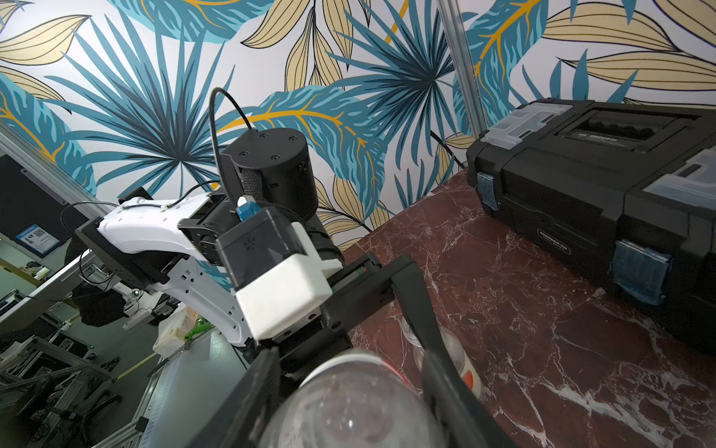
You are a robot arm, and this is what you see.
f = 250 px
What depth does the camera see the surface at (458, 400) at?
Answer:
6.5 cm.
From the camera, how far is the surface at (484, 98)?
Answer:
71.6 cm.
depth from camera for the surface at (447, 221)
Answer:
66.8 cm.
Q: distance between the surface at (206, 15) and the surface at (566, 282)?
Answer:
84.8 cm.
Any idea how far the surface at (288, 403) is from the surface at (458, 400)?
Answer:
4.6 cm.
